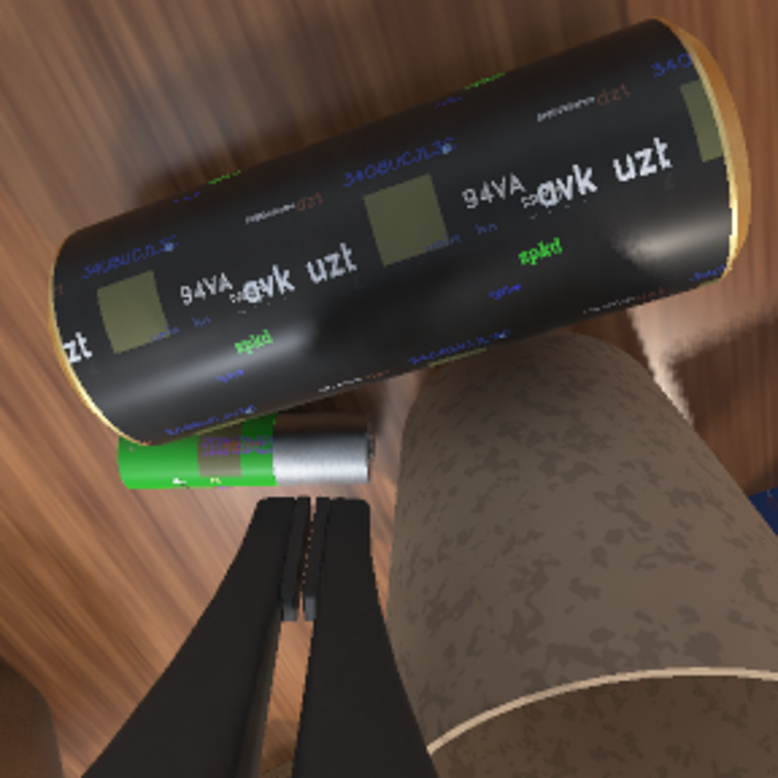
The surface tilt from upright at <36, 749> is 32°.
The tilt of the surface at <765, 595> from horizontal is 89°.
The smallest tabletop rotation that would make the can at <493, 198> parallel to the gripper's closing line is 20°.
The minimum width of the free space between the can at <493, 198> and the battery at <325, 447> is 13 mm.
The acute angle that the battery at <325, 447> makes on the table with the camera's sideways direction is 2°.
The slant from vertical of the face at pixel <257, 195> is 27°.
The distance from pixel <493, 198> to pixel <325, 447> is 92 mm.
